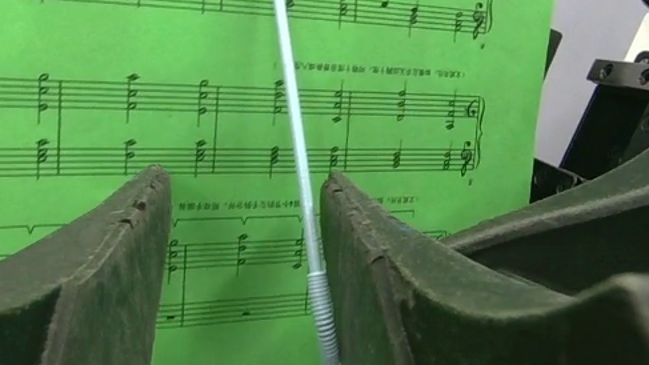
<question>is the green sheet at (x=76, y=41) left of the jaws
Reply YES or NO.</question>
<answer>YES.</answer>
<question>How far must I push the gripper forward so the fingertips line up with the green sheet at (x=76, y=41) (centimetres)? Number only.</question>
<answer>2</answer>
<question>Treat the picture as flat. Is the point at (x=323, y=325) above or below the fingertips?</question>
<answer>Below.</answer>
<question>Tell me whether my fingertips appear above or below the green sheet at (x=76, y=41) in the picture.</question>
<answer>Below.</answer>
